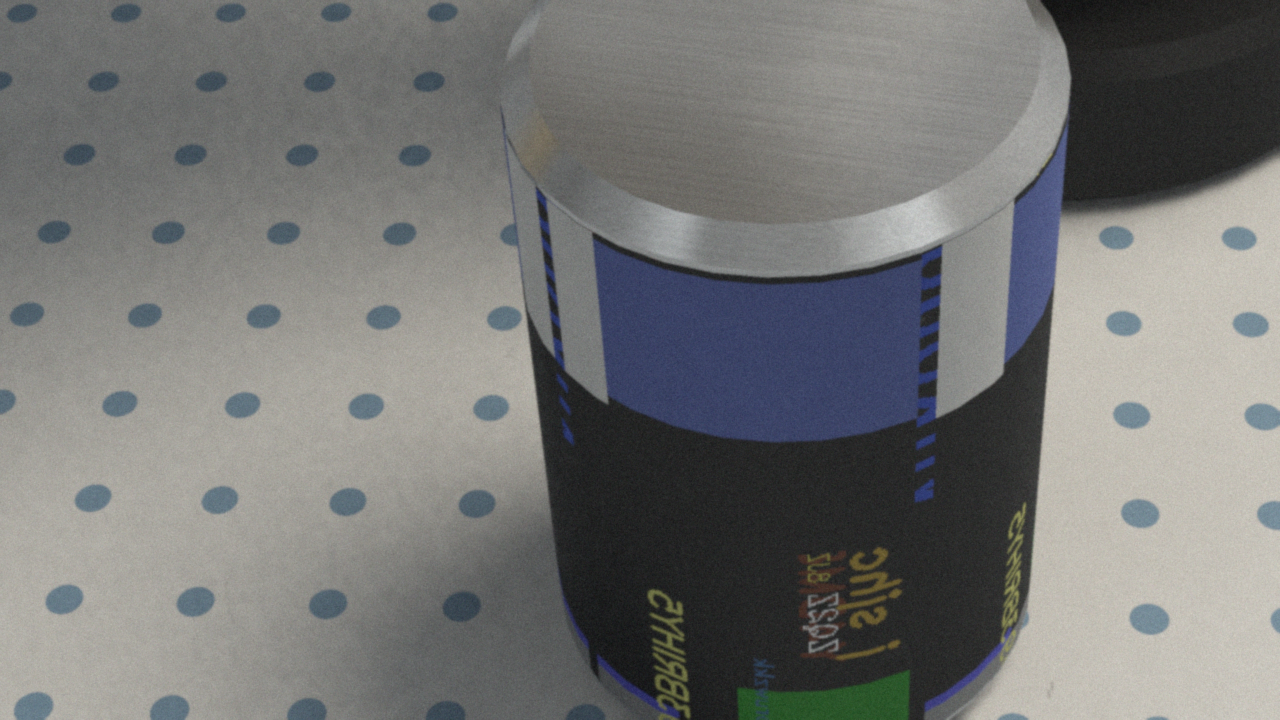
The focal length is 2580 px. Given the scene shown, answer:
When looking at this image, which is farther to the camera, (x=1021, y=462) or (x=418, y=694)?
(x=418, y=694)

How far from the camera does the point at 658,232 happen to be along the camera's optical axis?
31.4 cm

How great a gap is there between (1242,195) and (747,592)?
161 millimetres

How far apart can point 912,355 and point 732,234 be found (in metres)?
0.031

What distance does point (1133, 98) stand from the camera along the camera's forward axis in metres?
0.449

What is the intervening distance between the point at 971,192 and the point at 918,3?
1.39 inches

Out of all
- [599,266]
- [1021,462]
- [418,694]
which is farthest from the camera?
[418,694]

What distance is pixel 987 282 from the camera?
324 millimetres

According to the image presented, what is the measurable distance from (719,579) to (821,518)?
20 millimetres

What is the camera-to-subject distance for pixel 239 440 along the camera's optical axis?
441 millimetres

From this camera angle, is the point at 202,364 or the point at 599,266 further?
the point at 202,364

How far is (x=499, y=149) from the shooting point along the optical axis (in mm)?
490

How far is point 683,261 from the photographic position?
1.026ft

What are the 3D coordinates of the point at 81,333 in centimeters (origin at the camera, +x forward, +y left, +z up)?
(46.2, 10.0, 0.5)

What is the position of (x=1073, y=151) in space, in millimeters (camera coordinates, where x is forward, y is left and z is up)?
(458, -77, 37)

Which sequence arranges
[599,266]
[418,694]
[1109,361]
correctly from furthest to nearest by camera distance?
[1109,361], [418,694], [599,266]

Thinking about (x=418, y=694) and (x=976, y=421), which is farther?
(x=418, y=694)

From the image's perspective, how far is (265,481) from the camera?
435 millimetres

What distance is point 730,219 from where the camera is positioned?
311 mm

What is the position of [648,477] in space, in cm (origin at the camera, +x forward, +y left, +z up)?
(34.6, -0.1, -1.6)

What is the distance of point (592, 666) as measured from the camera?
15.57 inches

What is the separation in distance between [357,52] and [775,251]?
0.723ft

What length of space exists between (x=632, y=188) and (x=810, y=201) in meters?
0.022
